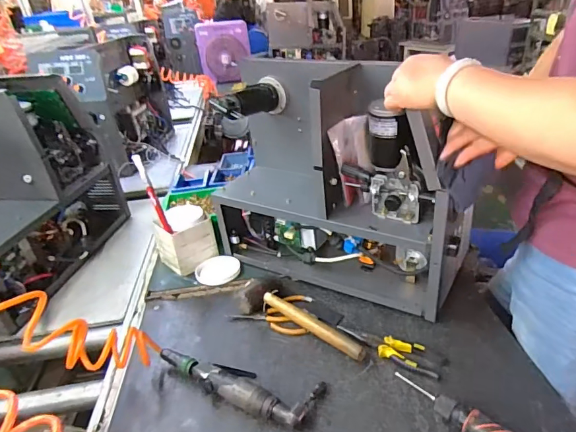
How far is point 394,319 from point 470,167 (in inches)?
13.35

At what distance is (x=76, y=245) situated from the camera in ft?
3.619

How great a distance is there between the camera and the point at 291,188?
2.976ft

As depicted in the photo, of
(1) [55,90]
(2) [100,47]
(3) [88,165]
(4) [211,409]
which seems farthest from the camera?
(2) [100,47]

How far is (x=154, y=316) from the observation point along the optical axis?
2.945 feet

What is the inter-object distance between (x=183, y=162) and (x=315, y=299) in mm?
1044

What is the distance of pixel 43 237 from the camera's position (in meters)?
1.157

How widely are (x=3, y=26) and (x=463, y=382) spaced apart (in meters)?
2.284

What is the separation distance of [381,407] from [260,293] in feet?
1.079

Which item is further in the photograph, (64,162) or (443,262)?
(64,162)

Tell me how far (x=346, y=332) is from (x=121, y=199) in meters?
0.854

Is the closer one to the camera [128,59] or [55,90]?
[55,90]

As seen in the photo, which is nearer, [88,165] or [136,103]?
[88,165]

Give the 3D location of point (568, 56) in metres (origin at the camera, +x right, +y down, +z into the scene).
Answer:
(0.355, -0.202, 0.509)

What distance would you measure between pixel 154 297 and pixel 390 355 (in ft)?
1.737

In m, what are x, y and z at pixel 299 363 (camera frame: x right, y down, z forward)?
(0.022, 0.264, 0.728)

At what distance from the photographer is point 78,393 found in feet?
2.538

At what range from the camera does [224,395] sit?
661mm

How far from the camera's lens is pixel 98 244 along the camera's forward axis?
1.144 meters

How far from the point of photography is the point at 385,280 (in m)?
0.894

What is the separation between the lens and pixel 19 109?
946 mm

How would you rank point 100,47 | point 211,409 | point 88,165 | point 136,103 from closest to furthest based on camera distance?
1. point 211,409
2. point 88,165
3. point 100,47
4. point 136,103

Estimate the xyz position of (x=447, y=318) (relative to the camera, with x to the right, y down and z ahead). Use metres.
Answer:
(0.307, 0.196, 0.764)
